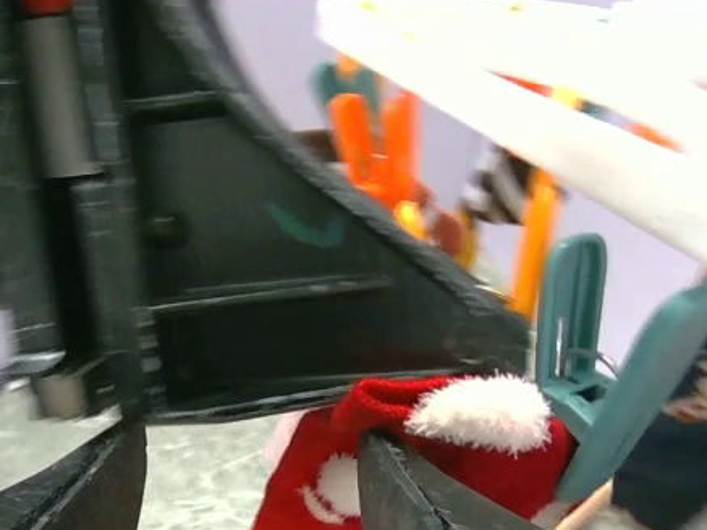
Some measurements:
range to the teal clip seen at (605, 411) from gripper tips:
3.0 inches
